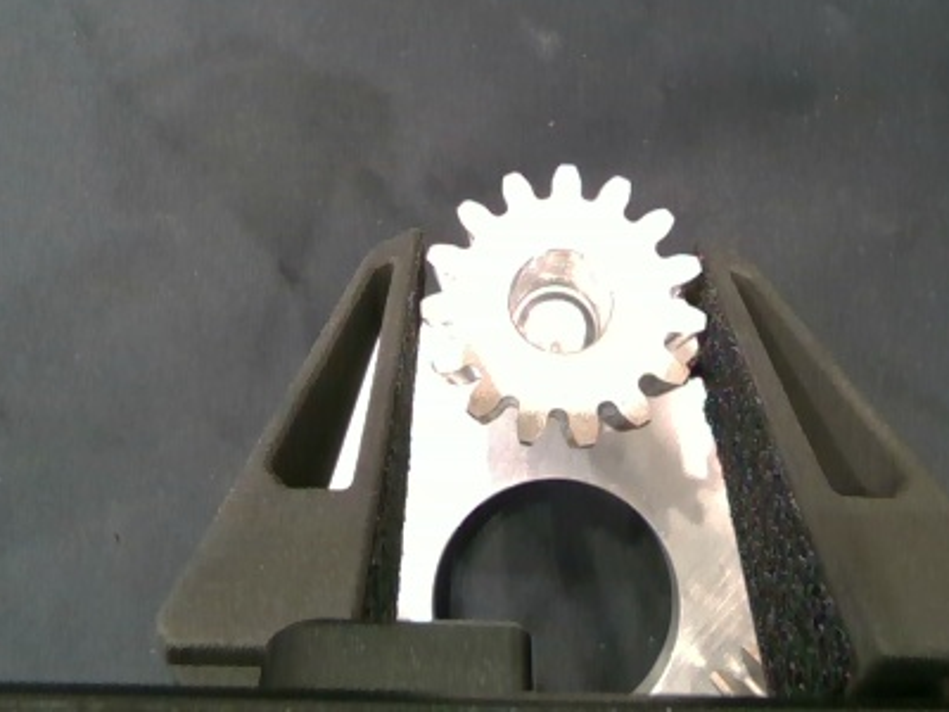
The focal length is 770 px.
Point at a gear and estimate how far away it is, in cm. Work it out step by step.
Location: (568, 321)
Opposite edges: (551, 190), (575, 445)
Apparent size = sqrt((575 - 551)**2 + (445 - 190)**2) = 256 px
Physical size ~ 3.7 cm
Distance = focal length * physical size / apparent size = 770 * 3.7 / 256 = 11.1 cm
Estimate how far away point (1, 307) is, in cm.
17.3
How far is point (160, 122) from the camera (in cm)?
18.0
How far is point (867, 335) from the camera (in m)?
0.173
